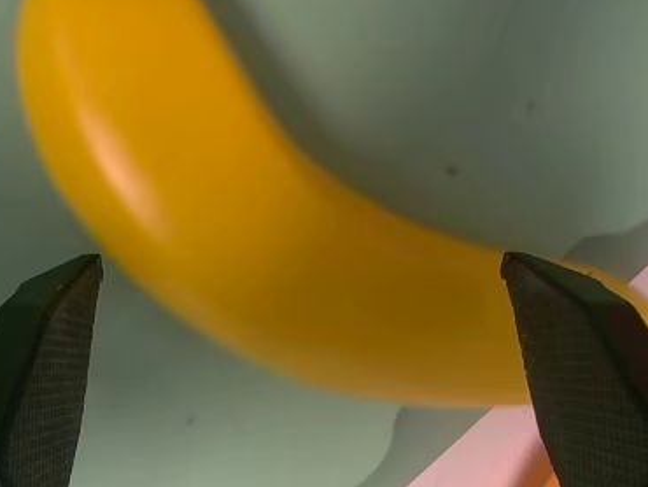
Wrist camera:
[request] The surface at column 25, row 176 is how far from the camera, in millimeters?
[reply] About 117 mm from the camera.
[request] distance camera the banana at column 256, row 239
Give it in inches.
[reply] Somewhere near 4.9 in.
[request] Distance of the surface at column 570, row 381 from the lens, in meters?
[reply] I'd say 0.105 m.
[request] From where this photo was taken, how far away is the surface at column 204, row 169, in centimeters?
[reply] Roughly 11.9 cm.
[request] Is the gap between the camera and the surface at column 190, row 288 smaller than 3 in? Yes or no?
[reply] No
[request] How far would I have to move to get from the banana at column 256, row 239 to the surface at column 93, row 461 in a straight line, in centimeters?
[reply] Roughly 5.7 cm.
